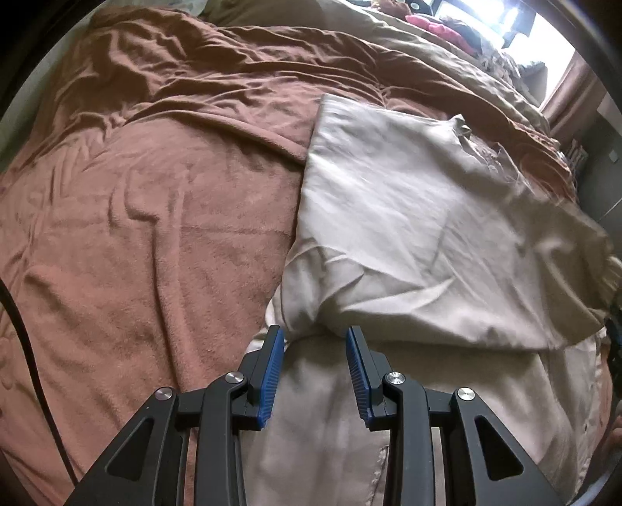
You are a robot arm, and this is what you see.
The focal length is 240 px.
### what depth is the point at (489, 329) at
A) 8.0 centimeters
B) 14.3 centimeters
B)

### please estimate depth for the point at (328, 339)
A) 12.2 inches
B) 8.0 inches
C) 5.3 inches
C)

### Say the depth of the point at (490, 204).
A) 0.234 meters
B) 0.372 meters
A)

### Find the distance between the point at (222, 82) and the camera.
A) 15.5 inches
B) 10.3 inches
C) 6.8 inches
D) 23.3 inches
B)

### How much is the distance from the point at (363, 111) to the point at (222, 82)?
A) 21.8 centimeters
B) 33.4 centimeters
A)

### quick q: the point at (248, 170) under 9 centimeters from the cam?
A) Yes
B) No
B)

